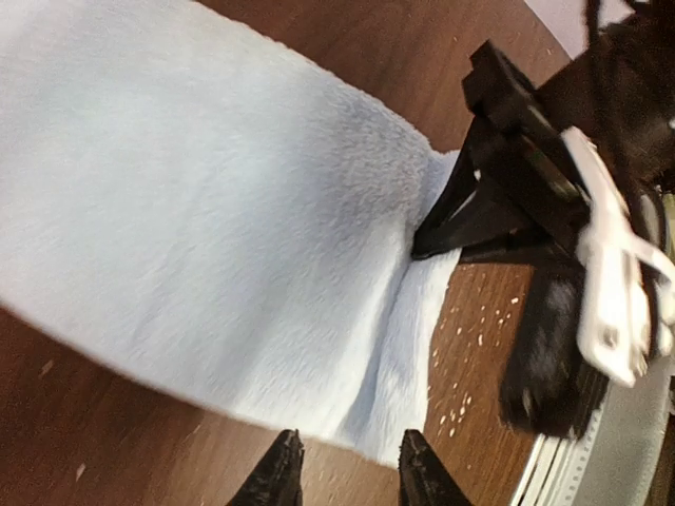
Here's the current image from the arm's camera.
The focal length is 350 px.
[request] From where this photo was taken, how far away is the spot at pixel 502,342 (centimeters)?
[reply] 22.8 centimeters
[request] What's the distance from my viewpoint to the spot at pixel 239,50 (centimeters)?
[reply] 16.2 centimeters
[request] I'd like the distance from the camera to the spot at pixel 408,424. Report lengths in centimeters.
[reply] 15.5 centimeters
[request] In this picture, how far from the camera is the spot at pixel 135,451 (centimeters)?
[reply] 11.9 centimeters
[request] What's the distance to the spot at pixel 217,350 from the camera position (centimeters)?
[reply] 13.7 centimeters
[request] How far from the camera would you say the spot at pixel 94,171 is (centimeters)?
[reply] 12.5 centimeters
[request] Guess how far the spot at pixel 593,65 is from the lens. Report lengths in centimeters.
[reply] 9.0 centimeters
